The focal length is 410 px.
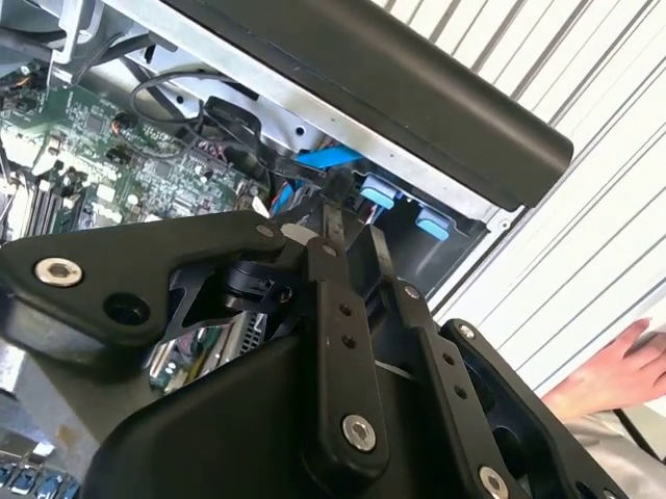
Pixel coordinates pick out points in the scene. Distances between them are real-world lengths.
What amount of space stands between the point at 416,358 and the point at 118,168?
0.323m

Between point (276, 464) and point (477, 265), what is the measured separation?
0.159 meters

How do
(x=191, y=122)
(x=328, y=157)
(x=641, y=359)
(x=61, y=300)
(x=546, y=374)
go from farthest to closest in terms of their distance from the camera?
1. (x=641, y=359)
2. (x=546, y=374)
3. (x=191, y=122)
4. (x=328, y=157)
5. (x=61, y=300)

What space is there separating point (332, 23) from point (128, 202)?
10.65 inches

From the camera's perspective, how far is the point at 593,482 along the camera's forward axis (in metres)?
0.082

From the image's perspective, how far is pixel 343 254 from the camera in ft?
0.417

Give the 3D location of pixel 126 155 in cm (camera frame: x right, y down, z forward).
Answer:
(-16.6, -7.5, 33.1)

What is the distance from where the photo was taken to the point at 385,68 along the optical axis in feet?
0.508

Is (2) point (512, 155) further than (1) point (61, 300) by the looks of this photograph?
Yes

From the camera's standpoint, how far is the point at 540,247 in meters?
0.376

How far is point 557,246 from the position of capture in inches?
14.74

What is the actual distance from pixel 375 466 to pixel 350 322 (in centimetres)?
3.4

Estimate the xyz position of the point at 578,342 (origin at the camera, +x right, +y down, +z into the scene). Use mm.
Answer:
(261, 101, 433)

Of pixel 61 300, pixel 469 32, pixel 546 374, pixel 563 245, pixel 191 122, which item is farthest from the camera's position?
pixel 546 374

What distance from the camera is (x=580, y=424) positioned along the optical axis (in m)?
0.786

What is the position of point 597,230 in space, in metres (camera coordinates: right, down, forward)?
(0.238, -0.016, 0.364)

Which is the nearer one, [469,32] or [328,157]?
[328,157]

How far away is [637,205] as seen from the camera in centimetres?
35.1

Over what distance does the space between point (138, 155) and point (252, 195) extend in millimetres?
96

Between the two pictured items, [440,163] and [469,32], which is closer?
[440,163]

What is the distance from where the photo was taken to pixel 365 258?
15.2cm

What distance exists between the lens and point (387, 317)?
12.0 cm

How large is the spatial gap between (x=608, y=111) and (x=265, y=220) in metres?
0.316
